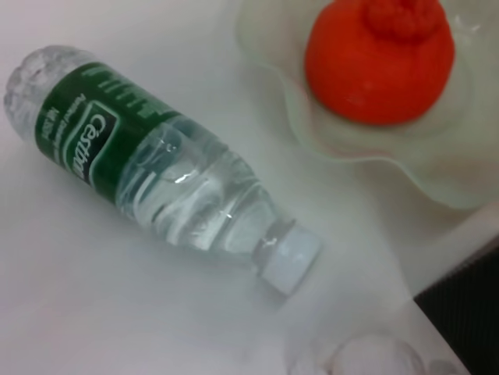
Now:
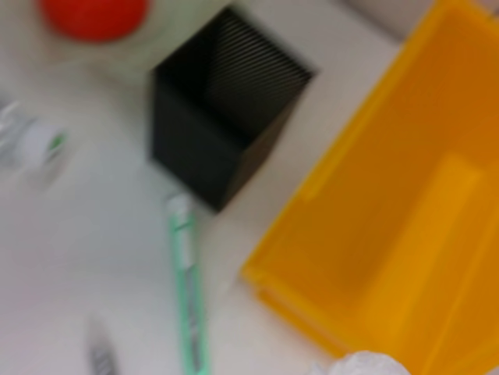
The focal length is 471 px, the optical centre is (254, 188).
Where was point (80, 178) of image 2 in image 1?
[342, 288]
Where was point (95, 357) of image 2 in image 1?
out of view
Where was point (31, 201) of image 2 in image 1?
[276, 302]
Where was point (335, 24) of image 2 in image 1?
out of view
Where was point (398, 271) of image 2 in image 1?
out of view
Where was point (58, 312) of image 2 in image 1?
out of view
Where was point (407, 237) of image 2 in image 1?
out of view
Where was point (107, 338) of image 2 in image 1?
out of view
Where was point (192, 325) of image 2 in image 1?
out of view
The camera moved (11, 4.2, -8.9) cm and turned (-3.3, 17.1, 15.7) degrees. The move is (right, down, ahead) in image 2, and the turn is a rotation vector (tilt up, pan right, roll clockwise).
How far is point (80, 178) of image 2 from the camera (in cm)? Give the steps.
In image 1: (342, 288)
Lens distortion: small
Corrected for the turn = (342, 288) rotated by (3.3, -17.1, -15.7) degrees = (221, 251)
Parallax in x = 221 - 80 = 141 px
Pixels from centre = 221 - 254 = -33 px
Depth = (focal length · move right - pixels from centre · move ahead) / parallax = (471 · 11 - (-33) · (-8.9)) / 141 = (5181 - 293.7) / 141 = 4887.3 / 141 = 34.7 cm
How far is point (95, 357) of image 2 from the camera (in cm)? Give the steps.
In image 1: out of view, so can't triangulate
Estimated depth ≈ 30.7 cm
